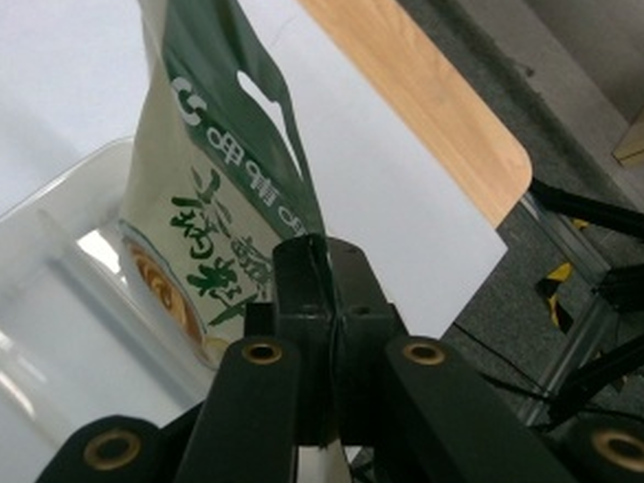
Tell me if point x=306, y=108 is beyond 6.5 inches from the camera. (Y/N)
Y
Range to point x=579, y=347, in inches? Tell me briefly.
Looks like 46.8 inches.
Of point x=104, y=266 and point x=581, y=244, which is a longer way from the camera? Tell me briefly.
Point x=581, y=244, it's more distant.
